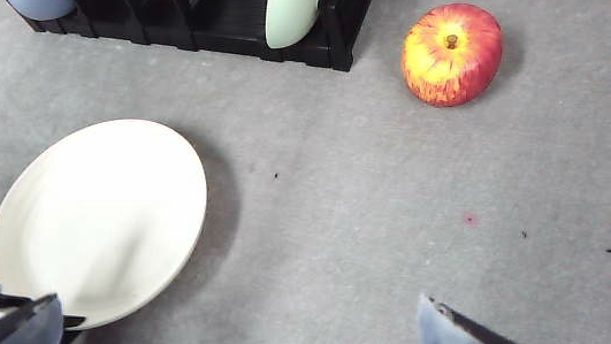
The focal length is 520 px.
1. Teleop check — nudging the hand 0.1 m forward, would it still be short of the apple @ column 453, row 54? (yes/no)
yes
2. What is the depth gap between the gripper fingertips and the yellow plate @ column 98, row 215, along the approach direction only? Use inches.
approximately 13.2 in
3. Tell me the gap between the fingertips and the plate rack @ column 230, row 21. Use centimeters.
approximately 44.9 cm
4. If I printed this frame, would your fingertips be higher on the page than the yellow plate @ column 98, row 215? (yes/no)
no
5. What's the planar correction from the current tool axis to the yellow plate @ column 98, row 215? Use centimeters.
left: 14.3 cm; down: 11.1 cm
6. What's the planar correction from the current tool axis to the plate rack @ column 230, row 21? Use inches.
left: 0.8 in; up: 2.3 in
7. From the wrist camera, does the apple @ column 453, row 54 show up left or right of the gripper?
right
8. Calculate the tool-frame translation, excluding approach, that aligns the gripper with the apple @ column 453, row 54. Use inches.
right: 5.7 in; up: 1.6 in
